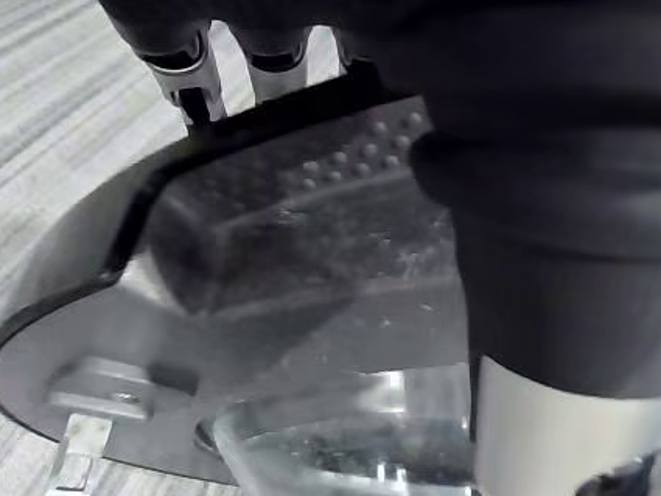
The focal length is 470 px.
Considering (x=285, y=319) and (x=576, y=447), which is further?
(x=285, y=319)

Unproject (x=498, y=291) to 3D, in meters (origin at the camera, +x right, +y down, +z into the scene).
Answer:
(0.024, 0.006, 0.066)

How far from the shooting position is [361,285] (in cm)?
10.9

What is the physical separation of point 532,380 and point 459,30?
5.0 cm

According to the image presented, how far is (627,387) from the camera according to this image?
64mm

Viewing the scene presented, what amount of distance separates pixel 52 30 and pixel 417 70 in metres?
0.75

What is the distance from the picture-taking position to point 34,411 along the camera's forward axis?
0.16m

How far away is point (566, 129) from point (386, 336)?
0.298 feet

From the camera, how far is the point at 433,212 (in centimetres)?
9.5

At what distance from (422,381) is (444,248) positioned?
7.8 centimetres

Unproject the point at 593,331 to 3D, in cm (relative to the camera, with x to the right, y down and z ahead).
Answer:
(3.6, 1.2, 6.1)

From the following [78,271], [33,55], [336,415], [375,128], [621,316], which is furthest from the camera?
[33,55]

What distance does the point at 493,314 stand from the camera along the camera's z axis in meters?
0.07

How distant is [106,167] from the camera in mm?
618

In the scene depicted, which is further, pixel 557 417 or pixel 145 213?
pixel 145 213

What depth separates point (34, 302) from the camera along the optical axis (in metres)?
0.12

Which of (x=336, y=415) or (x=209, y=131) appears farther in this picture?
(x=336, y=415)

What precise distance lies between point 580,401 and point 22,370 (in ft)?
0.47

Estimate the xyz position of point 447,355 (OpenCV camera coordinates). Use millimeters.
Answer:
(36, 34, 144)

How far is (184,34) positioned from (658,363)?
0.11m

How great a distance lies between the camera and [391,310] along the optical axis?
0.12 metres

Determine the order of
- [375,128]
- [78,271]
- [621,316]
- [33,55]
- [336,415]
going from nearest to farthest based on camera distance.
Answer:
[621,316] < [375,128] < [78,271] < [336,415] < [33,55]

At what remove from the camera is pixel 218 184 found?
4.14 inches
